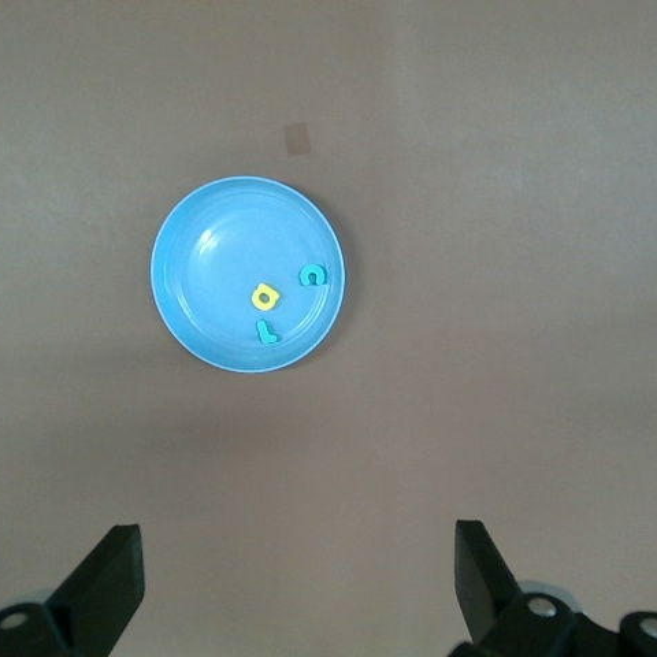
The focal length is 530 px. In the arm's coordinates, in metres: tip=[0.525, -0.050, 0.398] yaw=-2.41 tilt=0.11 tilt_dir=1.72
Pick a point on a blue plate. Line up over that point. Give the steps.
Blue plate: at (201, 259)
Going straight down, the gripper lands at: (348, 325)
Gap right in the image ≈ -0.151 m
Gap up in the image ≈ 0.073 m
Image right, in the arm's axes = (cos(yaw), sin(yaw)) = (cos(-2.41), sin(-2.41)) = (-0.744, -0.668)
Image up, in the arm's axes = (-sin(yaw), cos(yaw)) = (0.668, -0.744)
Move = gap right * image right + gap up * image up = -0.151 * (-0.744, -0.668) + 0.073 * (0.668, -0.744) = (0.161, 0.047) m
Target = tip + move = (0.525, -0.050) + (0.161, 0.047) = (0.686, -0.003) m
Length of the move = sqrt(0.161^2 + 0.047^2) = 0.168 m
Lined up before moving (within 0.02 m)? 0.168 >= 0.02, so no
